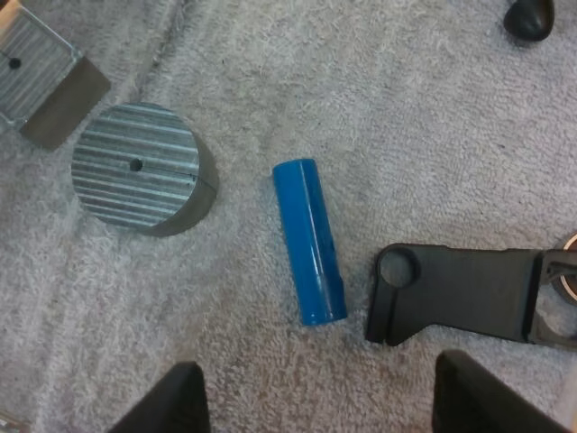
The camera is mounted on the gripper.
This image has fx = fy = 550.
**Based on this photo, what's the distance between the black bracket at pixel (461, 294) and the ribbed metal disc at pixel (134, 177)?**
around 12.9 cm

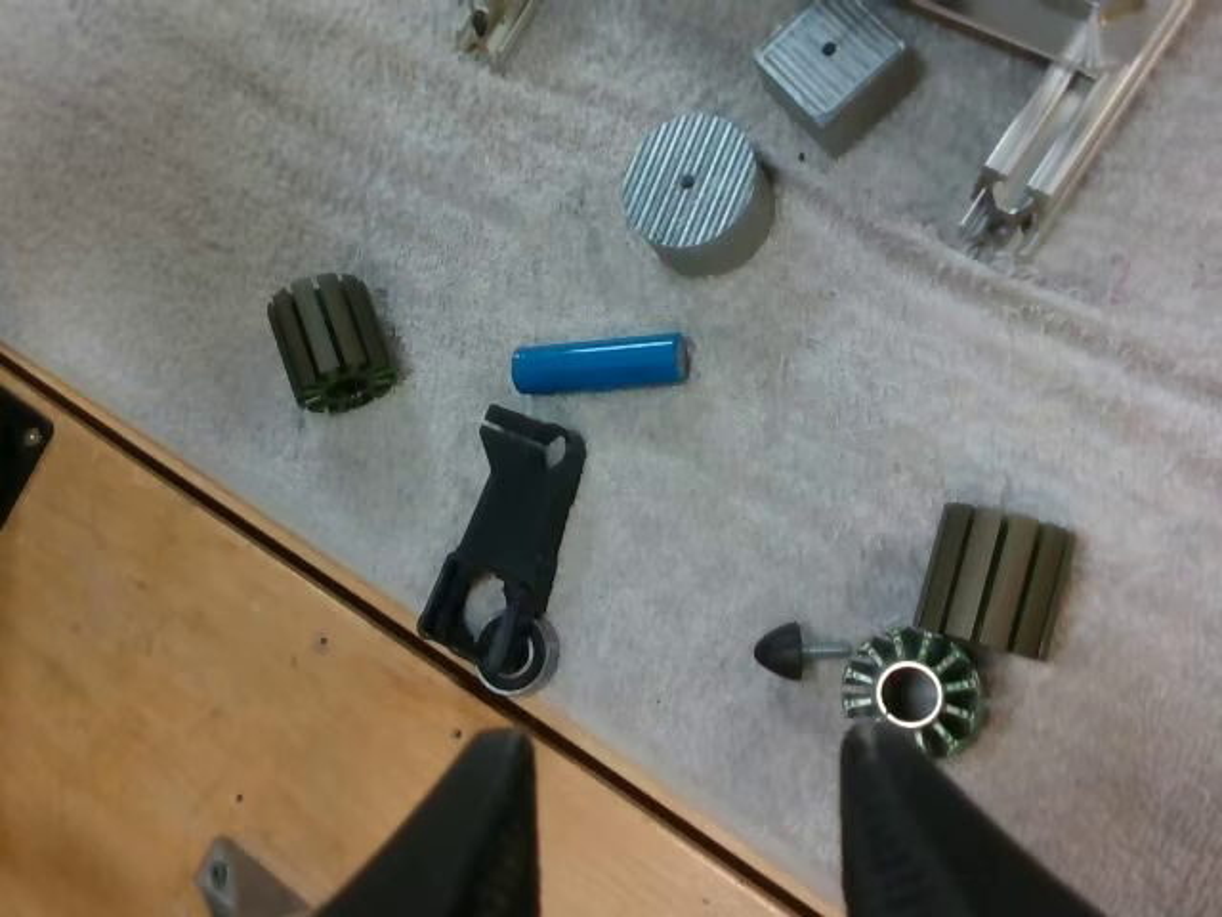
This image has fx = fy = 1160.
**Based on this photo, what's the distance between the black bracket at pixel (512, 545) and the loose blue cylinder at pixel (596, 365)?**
around 7.2 cm

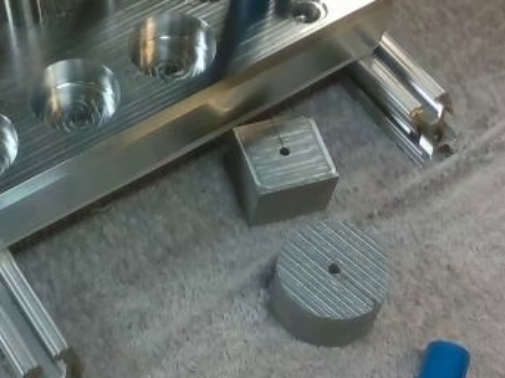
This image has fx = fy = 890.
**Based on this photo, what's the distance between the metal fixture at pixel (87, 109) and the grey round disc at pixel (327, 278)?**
around 12.9 cm

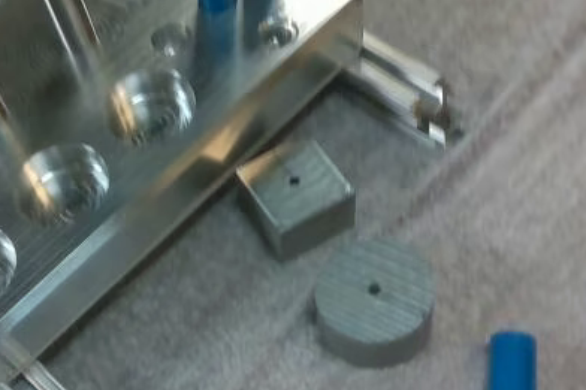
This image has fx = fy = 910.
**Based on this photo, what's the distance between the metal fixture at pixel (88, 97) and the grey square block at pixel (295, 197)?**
around 10.1 cm

